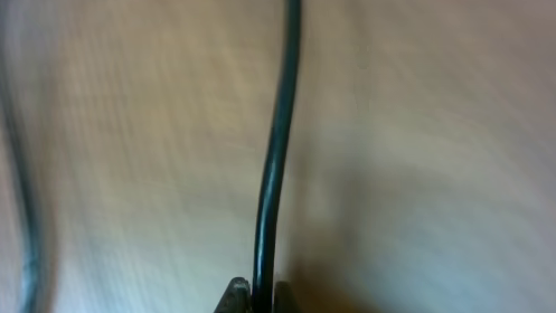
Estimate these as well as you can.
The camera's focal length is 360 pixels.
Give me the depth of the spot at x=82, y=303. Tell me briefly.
Close to 12.2 cm.

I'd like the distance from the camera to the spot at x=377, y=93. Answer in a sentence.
The spot at x=377, y=93 sits about 12.8 cm away.

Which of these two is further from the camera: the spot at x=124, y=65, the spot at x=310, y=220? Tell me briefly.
Looks like the spot at x=124, y=65.

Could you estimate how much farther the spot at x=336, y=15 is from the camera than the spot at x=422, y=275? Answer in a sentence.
My estimate is 2.7 cm.

